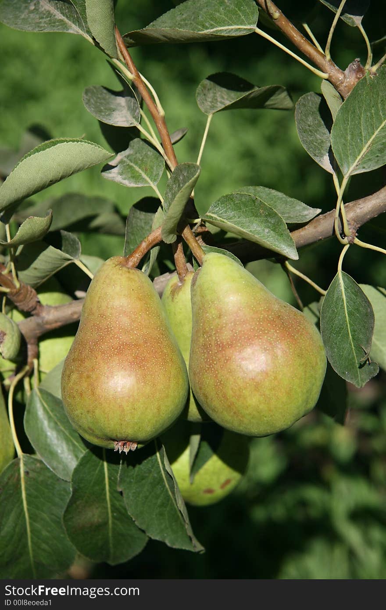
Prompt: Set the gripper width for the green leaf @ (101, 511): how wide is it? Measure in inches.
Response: 1.3

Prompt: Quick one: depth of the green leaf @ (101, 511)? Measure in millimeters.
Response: 472

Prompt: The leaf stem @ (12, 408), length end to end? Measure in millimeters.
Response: 51

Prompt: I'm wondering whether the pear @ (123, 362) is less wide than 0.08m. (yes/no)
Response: Yes

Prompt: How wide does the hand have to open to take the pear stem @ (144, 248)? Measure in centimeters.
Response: 0.6

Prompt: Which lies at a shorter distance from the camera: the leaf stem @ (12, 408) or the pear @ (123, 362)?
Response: pear

